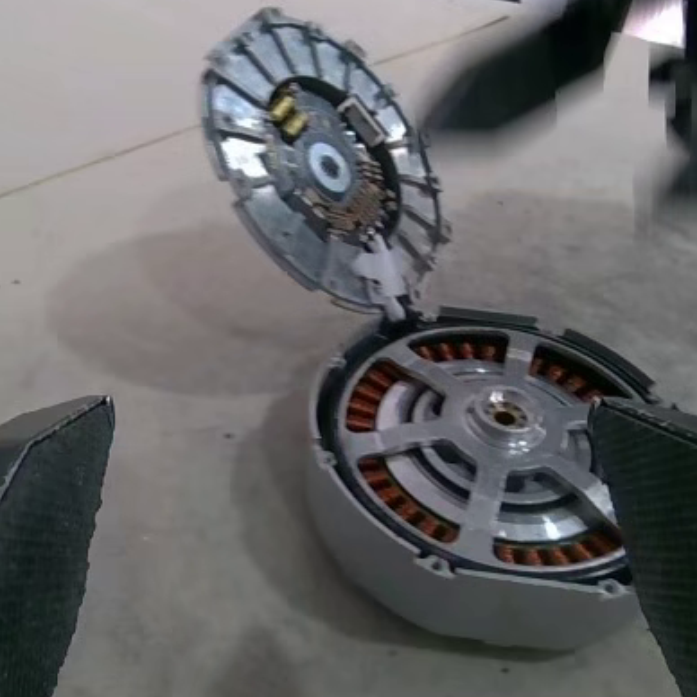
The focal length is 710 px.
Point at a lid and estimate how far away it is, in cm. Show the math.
Pixel: (313, 142)
Edge pixels: (225, 41), (418, 282)
Apparent size = √((418 − 225)² + (282 − 41)²) = 309 px
Actual size ≈ 8.6 cm
Depth = focal length × actual size ÷ apparent size = 710 × 8.6 ÷ 309 = 19.8 cm
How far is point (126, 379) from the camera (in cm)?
21.6
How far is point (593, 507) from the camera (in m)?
0.157
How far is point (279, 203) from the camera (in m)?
0.188
